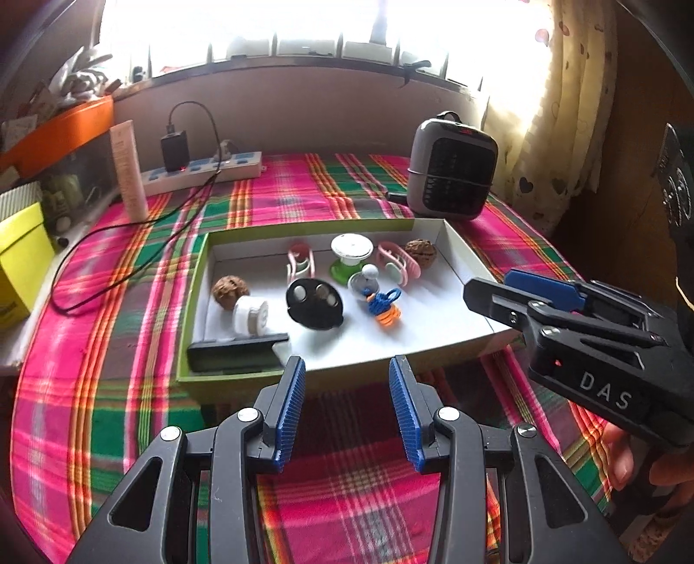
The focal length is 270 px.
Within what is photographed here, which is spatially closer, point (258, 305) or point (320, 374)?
point (320, 374)

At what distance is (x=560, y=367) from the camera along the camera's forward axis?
6.4 centimetres

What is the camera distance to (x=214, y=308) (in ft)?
0.652

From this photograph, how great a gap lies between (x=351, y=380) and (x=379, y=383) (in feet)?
0.087

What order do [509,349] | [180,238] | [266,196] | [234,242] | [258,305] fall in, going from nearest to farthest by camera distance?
[258,305] < [509,349] < [234,242] < [180,238] < [266,196]

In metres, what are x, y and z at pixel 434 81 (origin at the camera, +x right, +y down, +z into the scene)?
(0.220, -0.533, 0.484)

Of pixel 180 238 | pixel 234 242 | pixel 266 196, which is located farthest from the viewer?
pixel 266 196

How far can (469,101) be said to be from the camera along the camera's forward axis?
0.532m

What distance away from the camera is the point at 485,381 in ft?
0.590

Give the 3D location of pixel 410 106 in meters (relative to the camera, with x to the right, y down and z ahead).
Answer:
(0.154, -0.453, 0.516)

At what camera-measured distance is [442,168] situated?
0.286m

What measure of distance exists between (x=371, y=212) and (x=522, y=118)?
625 mm

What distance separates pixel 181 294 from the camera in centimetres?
20.7

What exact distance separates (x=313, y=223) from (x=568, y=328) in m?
0.213

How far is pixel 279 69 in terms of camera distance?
1.286 feet

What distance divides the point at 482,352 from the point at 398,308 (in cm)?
7.8

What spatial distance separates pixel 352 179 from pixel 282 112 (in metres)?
0.248

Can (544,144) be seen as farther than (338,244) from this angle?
Yes

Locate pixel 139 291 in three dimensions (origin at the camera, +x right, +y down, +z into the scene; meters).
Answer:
(-0.201, -0.004, 0.203)

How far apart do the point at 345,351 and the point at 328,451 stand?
72 mm

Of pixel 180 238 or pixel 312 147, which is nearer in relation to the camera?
pixel 180 238

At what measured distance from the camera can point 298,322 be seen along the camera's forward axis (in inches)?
7.22

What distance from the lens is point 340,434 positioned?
147 mm
